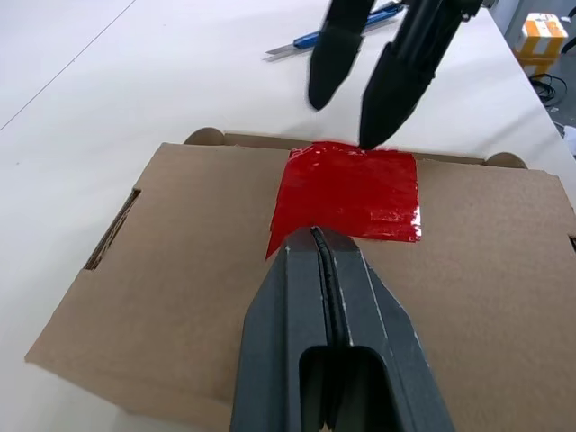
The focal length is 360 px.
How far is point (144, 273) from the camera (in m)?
0.118
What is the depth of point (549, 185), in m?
0.138
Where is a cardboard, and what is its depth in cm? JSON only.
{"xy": [145, 328], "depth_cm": 10.6}
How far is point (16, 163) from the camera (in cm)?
24.8
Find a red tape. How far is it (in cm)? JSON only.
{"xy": [346, 189], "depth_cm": 13.1}
